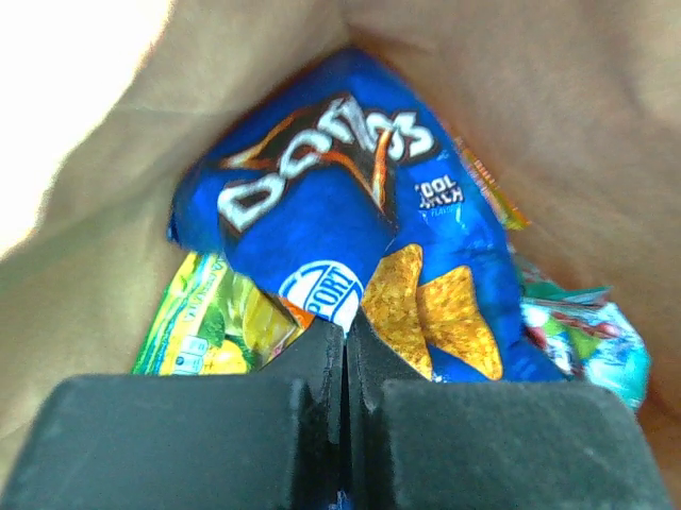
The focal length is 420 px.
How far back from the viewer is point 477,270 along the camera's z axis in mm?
203

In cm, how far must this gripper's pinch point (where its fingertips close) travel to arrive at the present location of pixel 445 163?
10.6

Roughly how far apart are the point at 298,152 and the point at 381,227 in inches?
1.91

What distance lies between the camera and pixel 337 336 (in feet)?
0.352

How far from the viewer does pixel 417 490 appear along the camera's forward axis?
0.097ft

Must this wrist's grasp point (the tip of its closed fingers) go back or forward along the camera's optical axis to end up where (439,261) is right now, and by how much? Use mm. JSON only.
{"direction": "forward", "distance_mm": 48}

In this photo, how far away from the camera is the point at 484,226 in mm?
213

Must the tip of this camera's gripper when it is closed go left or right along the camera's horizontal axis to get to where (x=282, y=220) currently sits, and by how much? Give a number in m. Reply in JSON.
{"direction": "left", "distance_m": 0.022}

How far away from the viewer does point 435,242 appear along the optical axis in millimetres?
200

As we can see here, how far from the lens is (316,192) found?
151 mm

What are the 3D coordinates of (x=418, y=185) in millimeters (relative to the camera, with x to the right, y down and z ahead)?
(35, -36, 204)

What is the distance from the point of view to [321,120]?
0.590 ft

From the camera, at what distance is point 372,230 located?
0.473 ft

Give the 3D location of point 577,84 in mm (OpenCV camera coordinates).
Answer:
(104, -79, 185)

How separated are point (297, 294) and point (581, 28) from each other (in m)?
0.163

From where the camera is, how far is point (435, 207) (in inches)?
8.06

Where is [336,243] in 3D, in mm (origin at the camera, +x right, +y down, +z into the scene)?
(-3, -5, 134)

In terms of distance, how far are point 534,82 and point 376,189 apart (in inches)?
4.07

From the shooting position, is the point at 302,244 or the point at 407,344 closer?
the point at 302,244

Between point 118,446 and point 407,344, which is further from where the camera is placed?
point 407,344

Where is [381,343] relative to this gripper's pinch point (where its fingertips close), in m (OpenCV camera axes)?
(0.009, 0.002, -0.047)

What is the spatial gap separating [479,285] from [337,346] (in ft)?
0.391

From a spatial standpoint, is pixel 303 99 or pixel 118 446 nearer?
pixel 118 446

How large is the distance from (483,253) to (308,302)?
0.397ft

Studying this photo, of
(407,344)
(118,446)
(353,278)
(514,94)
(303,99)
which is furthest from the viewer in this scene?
(514,94)

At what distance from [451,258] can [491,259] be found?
2.4cm

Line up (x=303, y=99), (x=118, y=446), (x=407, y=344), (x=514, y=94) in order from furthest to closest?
1. (x=514, y=94)
2. (x=303, y=99)
3. (x=407, y=344)
4. (x=118, y=446)
